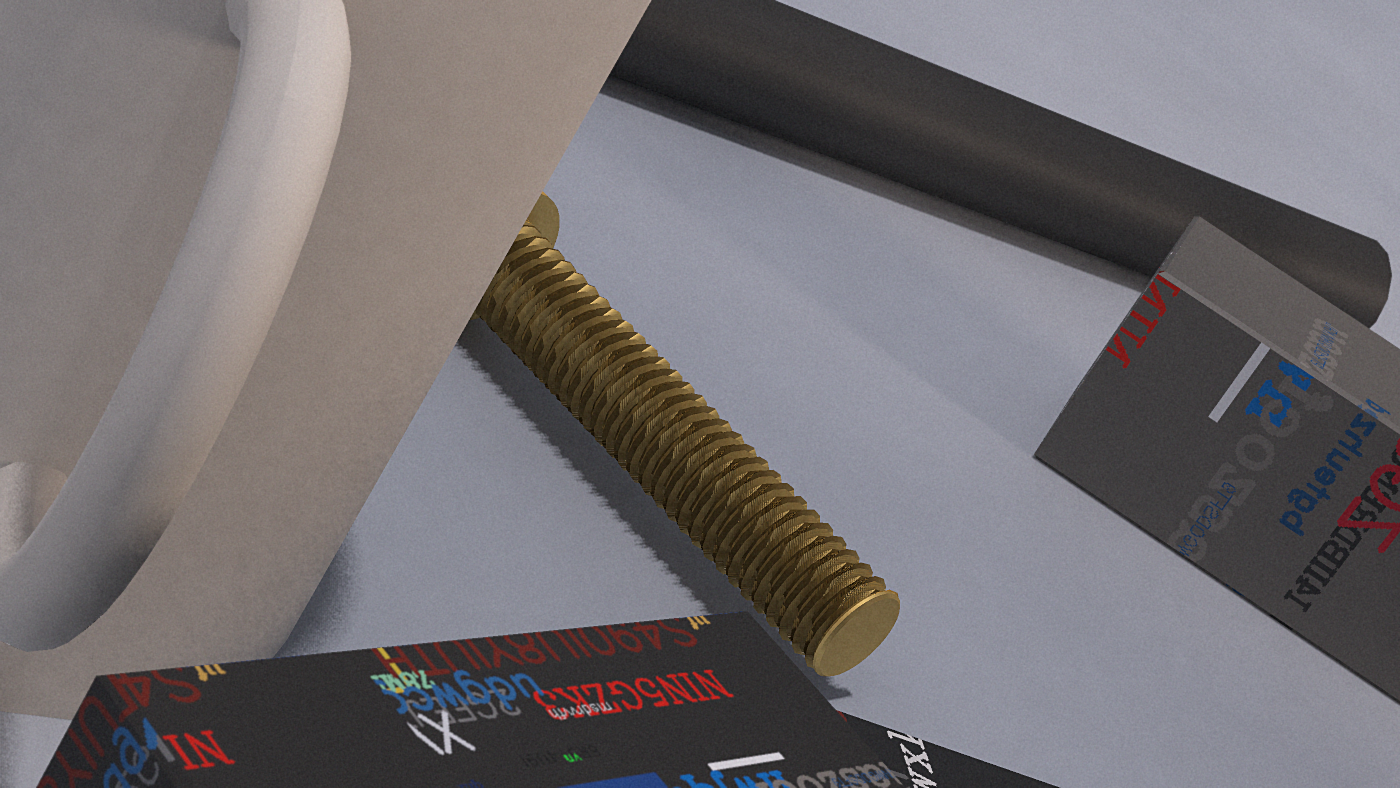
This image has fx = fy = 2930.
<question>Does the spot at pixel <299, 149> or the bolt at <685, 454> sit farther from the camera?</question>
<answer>bolt at <685, 454></answer>
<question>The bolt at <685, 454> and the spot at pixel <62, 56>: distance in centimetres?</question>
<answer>15.2</answer>
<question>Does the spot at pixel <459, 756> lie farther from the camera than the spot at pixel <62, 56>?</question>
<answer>No</answer>
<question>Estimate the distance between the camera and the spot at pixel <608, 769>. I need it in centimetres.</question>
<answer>24.6</answer>
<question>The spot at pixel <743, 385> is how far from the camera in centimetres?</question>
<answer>48.2</answer>
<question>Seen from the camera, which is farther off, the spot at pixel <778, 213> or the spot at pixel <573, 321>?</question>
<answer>spot at pixel <778, 213></answer>
